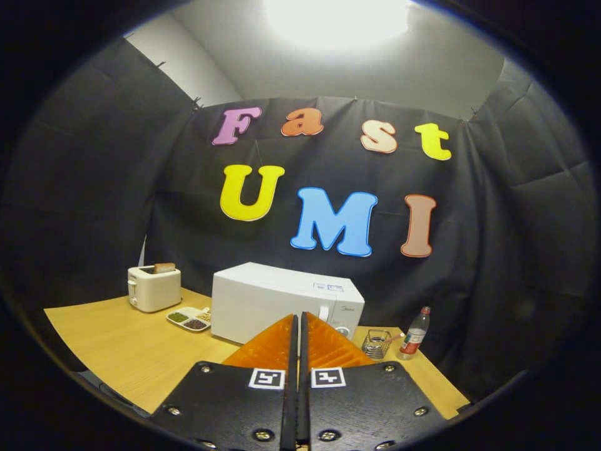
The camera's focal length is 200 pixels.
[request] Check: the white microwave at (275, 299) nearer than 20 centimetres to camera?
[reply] No
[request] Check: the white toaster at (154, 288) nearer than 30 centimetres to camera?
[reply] No
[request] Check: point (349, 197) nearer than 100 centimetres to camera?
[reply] Yes
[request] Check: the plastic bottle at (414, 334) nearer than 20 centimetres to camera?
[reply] No
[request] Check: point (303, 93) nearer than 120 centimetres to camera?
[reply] No
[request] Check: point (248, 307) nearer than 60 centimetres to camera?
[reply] Yes
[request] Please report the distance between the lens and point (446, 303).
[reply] 67.5 centimetres
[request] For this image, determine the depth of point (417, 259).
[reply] 74.2 centimetres
